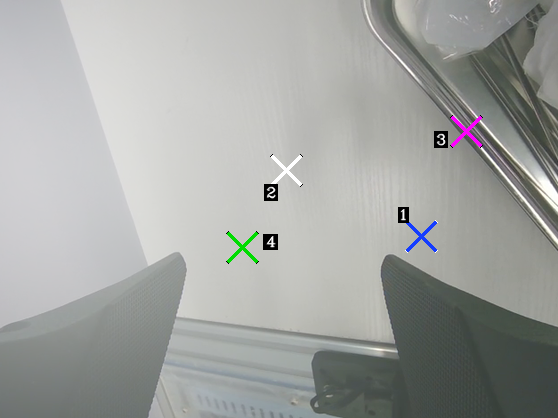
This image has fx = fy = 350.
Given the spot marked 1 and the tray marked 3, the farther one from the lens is the spot marked 1.
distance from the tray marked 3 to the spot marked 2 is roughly 119 millimetres
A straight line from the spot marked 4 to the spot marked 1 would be 143 millimetres long.
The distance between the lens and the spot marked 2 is 254 millimetres.
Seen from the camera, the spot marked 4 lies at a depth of 296 millimetres.
